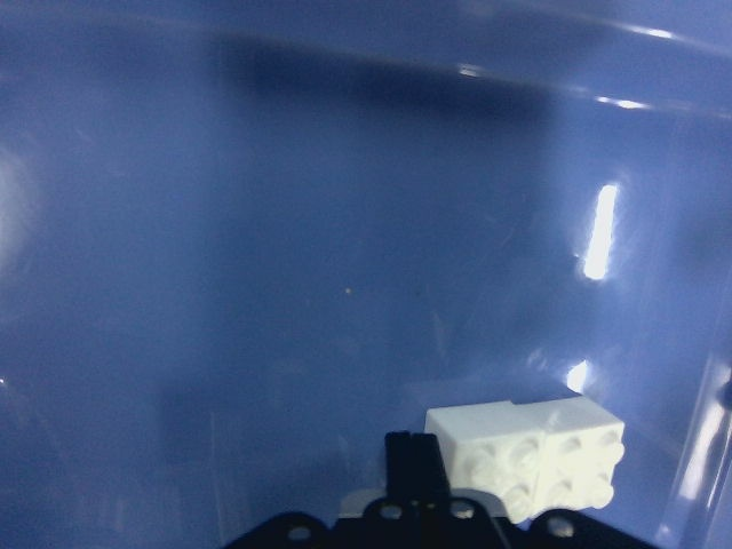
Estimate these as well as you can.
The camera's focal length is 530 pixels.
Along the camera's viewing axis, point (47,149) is 11.4 centimetres out.
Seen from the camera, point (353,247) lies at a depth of 14.6 centimetres.
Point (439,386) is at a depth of 17.0 centimetres.
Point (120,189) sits 12.1 centimetres from the camera.
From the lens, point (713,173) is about 18.9 centimetres away.
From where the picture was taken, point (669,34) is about 15.9 centimetres away.
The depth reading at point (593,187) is 17.1 centimetres.
